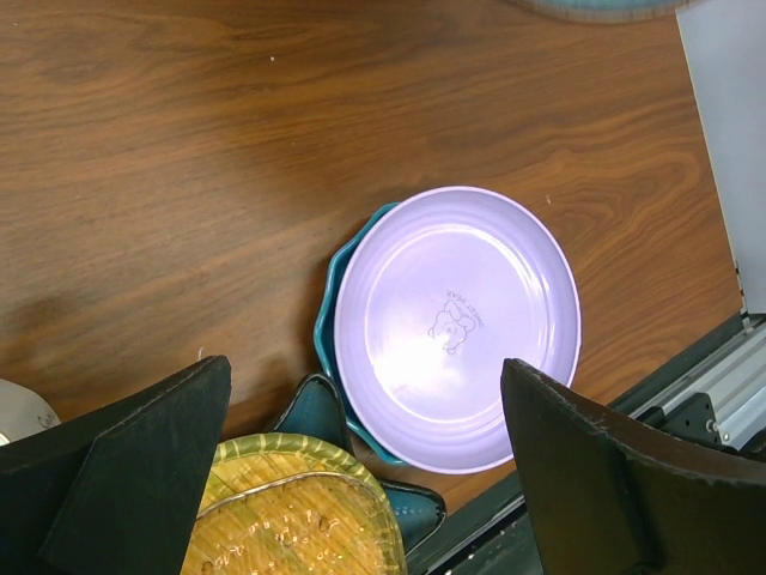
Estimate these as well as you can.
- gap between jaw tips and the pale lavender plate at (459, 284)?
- About 21.1 centimeters
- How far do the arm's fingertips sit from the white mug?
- About 14.1 centimeters
